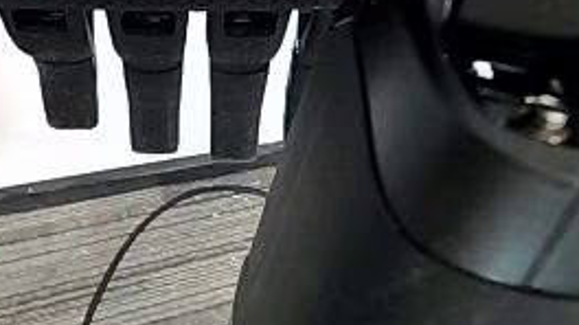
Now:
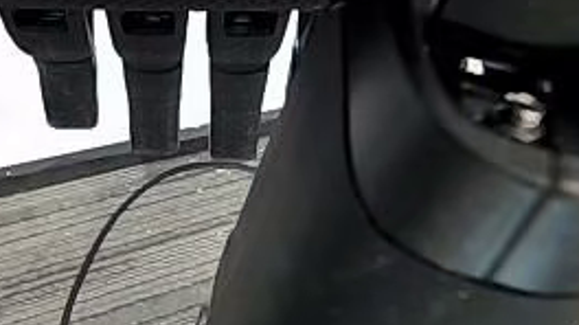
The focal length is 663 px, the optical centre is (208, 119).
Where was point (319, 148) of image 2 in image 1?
on the gripper
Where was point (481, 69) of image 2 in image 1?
on the gripper
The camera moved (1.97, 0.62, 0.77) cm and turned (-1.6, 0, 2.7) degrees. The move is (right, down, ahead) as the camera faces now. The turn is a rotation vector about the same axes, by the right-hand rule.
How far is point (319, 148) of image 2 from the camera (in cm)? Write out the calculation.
Match in image 1: it moves with the camera, so can't triangulate
Depth ≈ 6.6 cm
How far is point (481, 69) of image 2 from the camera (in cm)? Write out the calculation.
Match in image 1: it moves with the camera, so can't triangulate
Depth ≈ 6.3 cm
